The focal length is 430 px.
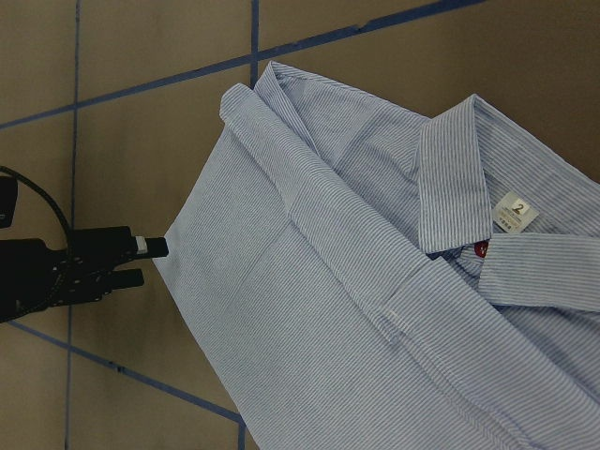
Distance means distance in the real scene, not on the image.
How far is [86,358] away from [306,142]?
19.80 inches

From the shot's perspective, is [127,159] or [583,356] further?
[127,159]

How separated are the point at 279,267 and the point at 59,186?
0.487 metres

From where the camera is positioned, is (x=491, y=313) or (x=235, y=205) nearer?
(x=491, y=313)

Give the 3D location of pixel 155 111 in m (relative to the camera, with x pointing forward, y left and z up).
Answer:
(0.561, 0.189, 0.146)

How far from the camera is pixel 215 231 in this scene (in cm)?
48.0

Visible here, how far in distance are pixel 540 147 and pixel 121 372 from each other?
22.64 inches

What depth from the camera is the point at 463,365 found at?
1.049 feet

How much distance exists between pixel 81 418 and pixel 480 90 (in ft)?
2.319

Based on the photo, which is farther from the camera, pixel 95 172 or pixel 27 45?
pixel 27 45

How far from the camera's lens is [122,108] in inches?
23.95

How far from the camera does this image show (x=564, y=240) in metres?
0.288

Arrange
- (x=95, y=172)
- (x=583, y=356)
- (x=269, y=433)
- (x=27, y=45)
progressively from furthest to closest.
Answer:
(x=27, y=45) → (x=95, y=172) → (x=269, y=433) → (x=583, y=356)

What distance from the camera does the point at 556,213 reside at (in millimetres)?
293

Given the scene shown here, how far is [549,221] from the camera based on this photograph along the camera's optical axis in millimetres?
296

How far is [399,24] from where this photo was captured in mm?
360

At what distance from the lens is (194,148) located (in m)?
0.514

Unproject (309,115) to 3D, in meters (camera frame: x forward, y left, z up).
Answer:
(0.403, -0.008, 0.100)

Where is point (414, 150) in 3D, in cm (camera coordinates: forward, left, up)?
(34.4, -9.0, 5.8)

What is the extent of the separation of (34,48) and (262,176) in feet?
2.031

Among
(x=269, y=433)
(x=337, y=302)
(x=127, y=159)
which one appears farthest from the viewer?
(x=127, y=159)

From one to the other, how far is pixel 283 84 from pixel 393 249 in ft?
0.642

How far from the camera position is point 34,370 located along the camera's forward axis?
2.505 ft
